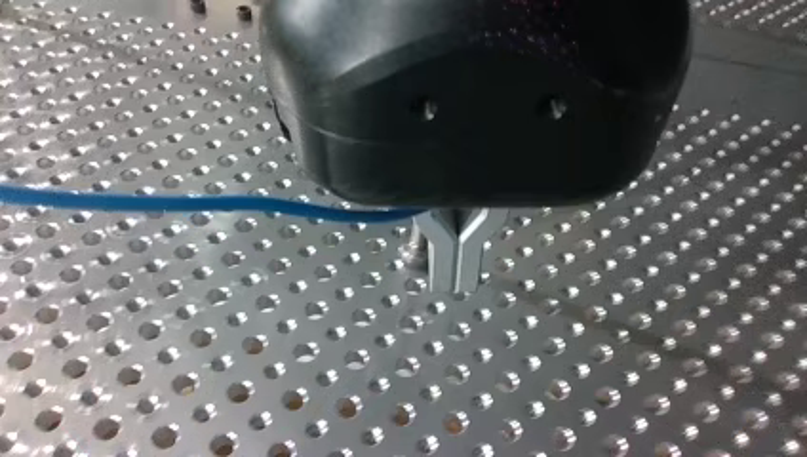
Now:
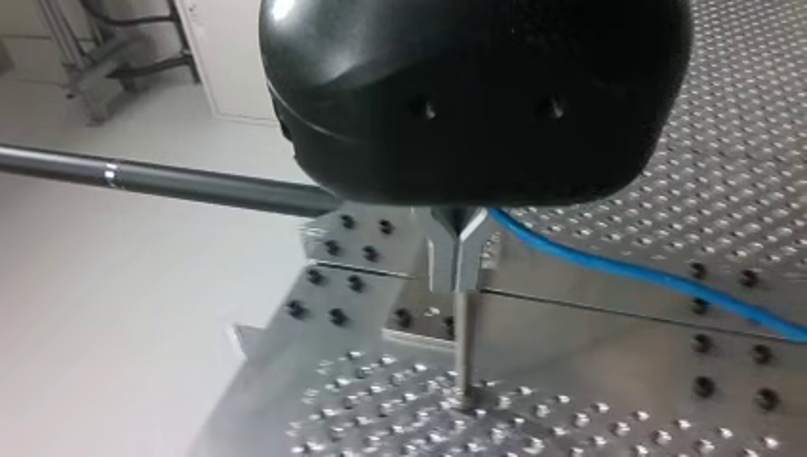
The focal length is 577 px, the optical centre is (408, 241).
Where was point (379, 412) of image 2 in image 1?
out of view
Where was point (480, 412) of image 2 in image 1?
out of view
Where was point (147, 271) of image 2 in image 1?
out of view
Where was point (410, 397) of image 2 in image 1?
out of view
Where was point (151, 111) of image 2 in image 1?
out of view
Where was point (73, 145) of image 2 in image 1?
out of view
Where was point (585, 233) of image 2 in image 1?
out of view
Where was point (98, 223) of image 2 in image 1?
out of view
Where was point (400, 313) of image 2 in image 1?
out of view
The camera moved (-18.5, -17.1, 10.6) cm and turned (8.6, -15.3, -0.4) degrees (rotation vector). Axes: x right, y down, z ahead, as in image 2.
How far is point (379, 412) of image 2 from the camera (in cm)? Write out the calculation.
In image 1: out of view, so can't triangulate
Depth by eye ≈ 31.5 cm
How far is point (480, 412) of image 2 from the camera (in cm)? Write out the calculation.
In image 1: out of view, so can't triangulate
Depth by eye ≈ 30.9 cm
